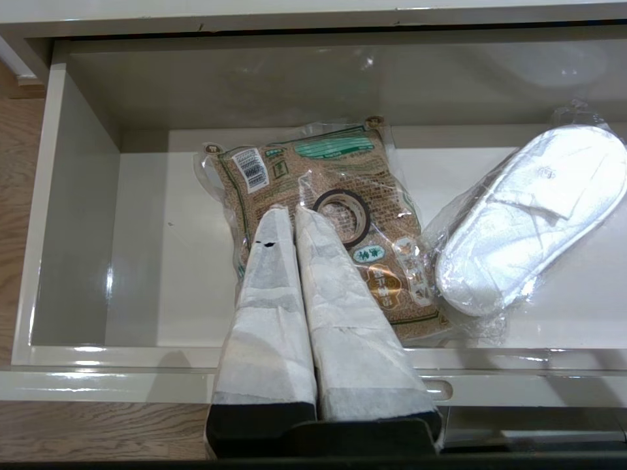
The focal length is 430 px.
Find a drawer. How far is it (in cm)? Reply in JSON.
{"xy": [130, 276], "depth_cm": 50.1}
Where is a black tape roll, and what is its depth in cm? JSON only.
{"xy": [341, 196], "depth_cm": 45.7}
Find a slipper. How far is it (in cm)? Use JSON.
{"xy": [556, 188], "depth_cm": 45.3}
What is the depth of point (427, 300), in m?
0.446
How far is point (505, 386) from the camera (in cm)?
25.7
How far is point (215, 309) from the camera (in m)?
0.487
